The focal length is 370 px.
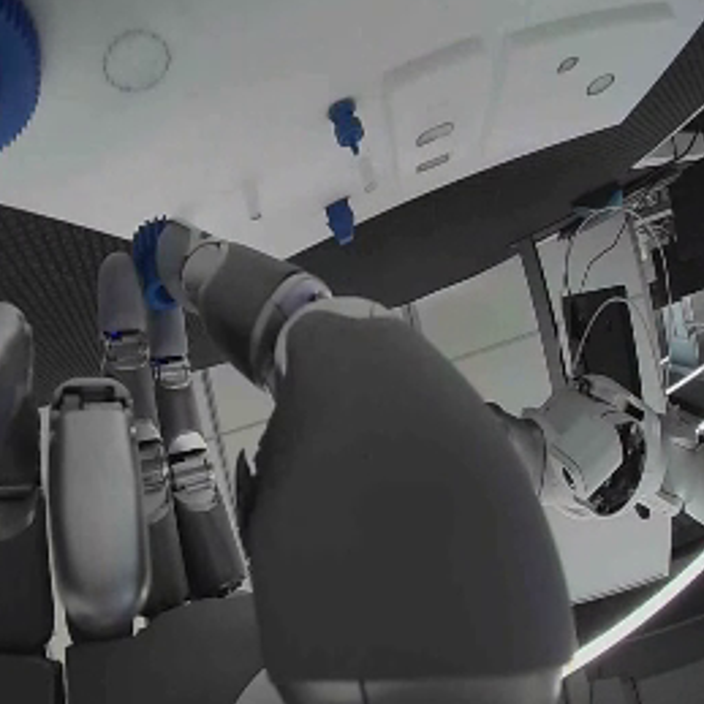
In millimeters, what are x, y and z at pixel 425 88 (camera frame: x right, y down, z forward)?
(43, -108, 177)

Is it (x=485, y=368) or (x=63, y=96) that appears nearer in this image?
(x=63, y=96)

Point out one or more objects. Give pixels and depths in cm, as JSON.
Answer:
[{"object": "empty round seat", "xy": [134, 61], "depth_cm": 9.7}]

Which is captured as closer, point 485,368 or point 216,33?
point 216,33

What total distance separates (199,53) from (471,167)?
0.248 metres

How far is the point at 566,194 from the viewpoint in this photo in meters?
0.538

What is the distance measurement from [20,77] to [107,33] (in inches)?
1.19

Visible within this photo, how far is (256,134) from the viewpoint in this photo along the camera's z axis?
0.170m

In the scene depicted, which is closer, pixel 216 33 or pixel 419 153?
pixel 216 33

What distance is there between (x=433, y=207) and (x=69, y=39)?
0.386m

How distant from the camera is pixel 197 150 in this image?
0.526 ft

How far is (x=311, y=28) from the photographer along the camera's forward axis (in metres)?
0.121

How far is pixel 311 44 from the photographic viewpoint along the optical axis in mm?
129

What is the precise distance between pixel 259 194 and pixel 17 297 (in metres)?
0.186

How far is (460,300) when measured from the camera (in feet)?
4.769

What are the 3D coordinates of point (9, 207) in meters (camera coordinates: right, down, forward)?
(-0.158, -0.061, 0.119)

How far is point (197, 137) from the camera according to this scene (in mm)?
151

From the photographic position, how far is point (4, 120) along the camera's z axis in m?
0.069
